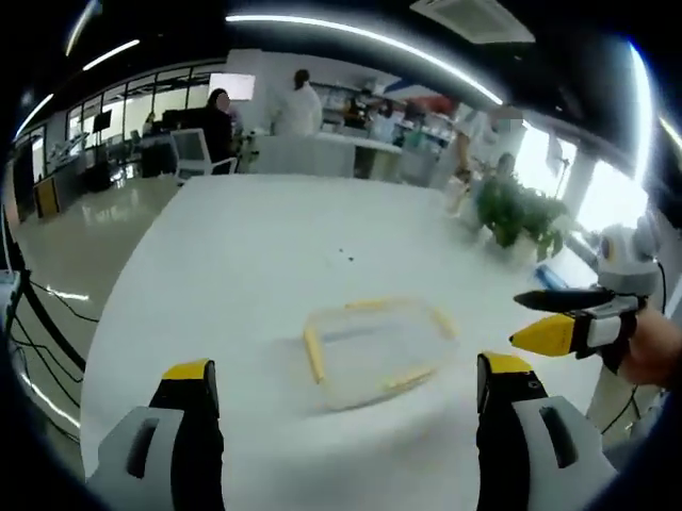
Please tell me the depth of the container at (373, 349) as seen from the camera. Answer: 0.305 m.
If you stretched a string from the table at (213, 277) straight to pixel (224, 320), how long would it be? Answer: 0.105 m.
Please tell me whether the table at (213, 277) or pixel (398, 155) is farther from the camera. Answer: Pixel (398, 155).
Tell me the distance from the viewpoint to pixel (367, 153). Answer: 3.273 m.
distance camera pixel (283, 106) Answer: 1.814 m.
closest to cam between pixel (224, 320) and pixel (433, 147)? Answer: Pixel (224, 320).
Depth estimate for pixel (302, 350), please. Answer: 0.283 m.
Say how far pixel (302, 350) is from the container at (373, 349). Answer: 0.102 m.
